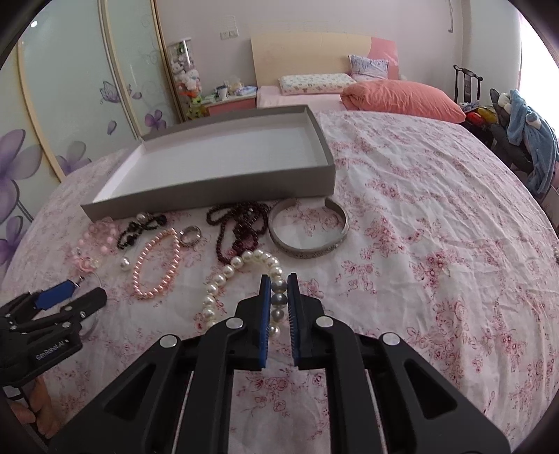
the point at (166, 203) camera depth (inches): 8
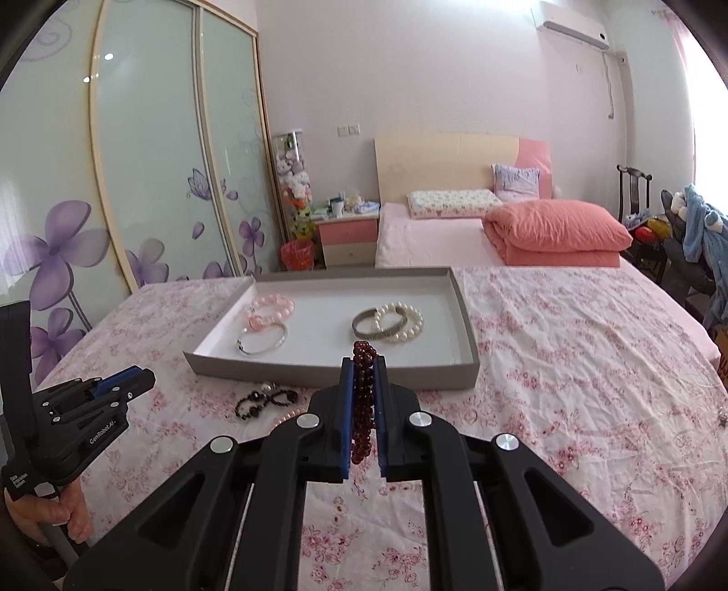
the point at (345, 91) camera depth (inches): 70
